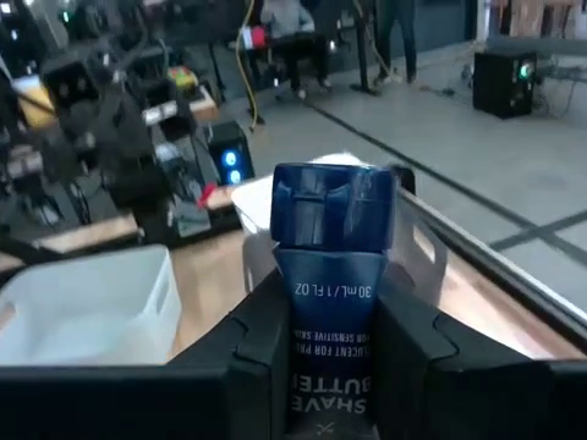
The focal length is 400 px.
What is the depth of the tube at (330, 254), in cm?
8.7
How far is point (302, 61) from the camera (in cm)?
448.0
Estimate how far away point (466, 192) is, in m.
2.303
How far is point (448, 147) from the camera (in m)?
2.896
